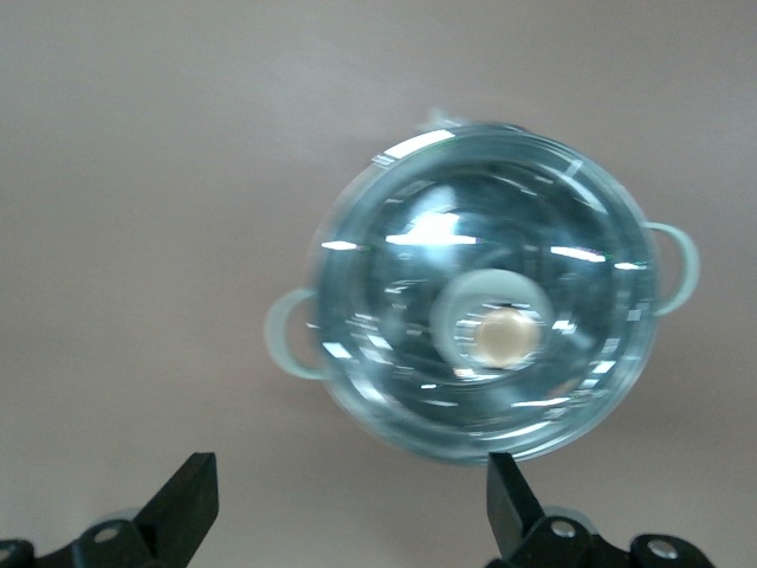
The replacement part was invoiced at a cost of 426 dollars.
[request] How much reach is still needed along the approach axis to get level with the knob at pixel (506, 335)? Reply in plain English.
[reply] Only counting the approach direction, the knob at pixel (506, 335) is forward of the fingertip plane by 12.7 centimetres.
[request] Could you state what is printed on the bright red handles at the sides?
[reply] The side handles are not bright red but a pale mint or whitish colour, and no print is visible on them.
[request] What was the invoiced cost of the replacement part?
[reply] 426 dollars
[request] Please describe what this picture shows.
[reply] The picture shows a slightly blurred overhead view of a round pot with a transparent lid and two pale side handles on a plain surface, with two black gripper fingers at the lower edge.
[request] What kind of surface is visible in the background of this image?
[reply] The background is a plain, smooth, greyish-beige surface.
